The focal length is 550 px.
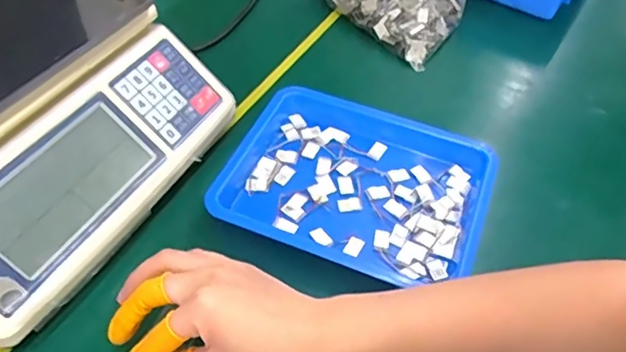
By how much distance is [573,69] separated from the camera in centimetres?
64.8

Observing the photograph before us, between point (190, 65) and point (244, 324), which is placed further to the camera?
point (190, 65)

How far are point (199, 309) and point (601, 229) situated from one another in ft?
1.183

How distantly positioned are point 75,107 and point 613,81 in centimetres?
57.0

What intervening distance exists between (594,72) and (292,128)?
1.231 ft

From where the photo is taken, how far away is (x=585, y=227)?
0.489m

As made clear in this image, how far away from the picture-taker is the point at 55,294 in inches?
15.09

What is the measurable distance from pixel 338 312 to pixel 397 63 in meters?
0.364

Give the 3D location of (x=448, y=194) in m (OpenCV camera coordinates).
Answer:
(0.120, 0.017, 0.489)

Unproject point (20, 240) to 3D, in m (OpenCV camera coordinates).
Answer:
(-0.202, 0.045, 0.382)

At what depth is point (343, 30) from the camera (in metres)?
0.668

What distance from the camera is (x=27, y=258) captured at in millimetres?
382

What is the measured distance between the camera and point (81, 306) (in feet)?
1.349

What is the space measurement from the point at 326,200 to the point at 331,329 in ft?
0.530

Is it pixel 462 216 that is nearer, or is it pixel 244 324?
pixel 244 324

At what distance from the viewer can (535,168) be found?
52.4 centimetres

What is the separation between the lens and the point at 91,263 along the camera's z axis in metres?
0.407

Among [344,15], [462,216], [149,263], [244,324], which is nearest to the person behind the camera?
[244,324]

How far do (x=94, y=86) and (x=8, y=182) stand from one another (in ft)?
0.329

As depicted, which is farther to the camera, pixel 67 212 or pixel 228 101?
pixel 228 101

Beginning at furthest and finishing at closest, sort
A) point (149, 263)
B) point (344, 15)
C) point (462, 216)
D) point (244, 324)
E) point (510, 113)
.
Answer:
1. point (344, 15)
2. point (510, 113)
3. point (462, 216)
4. point (149, 263)
5. point (244, 324)

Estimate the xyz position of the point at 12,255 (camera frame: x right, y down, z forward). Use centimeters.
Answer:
(-20.5, 5.4, 37.7)

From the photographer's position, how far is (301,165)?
1.649ft
